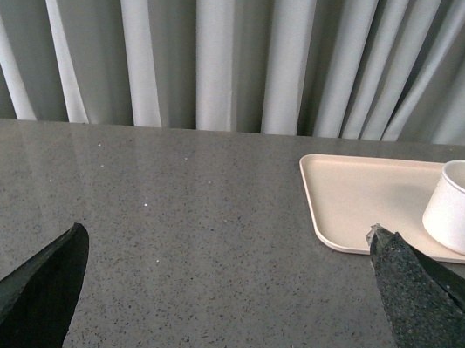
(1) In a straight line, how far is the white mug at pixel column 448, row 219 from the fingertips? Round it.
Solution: 16 in.
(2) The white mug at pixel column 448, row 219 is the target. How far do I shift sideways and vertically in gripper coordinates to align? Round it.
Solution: Right 11 in; down 7 in.
